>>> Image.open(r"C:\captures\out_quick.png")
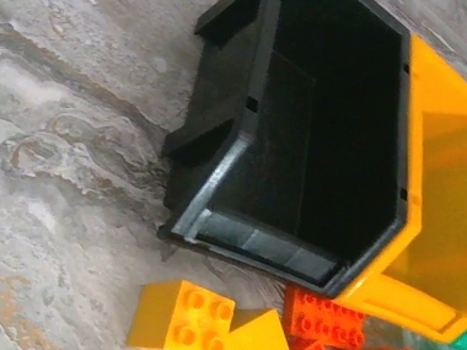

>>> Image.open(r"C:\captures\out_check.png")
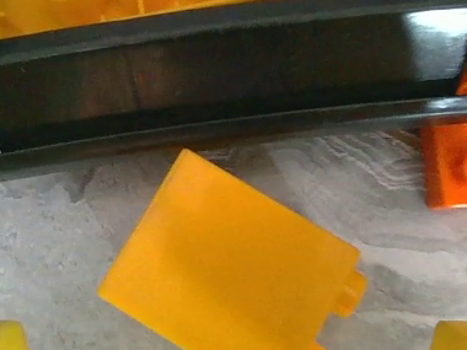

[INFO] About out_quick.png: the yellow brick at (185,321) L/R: left
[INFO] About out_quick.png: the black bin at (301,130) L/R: right
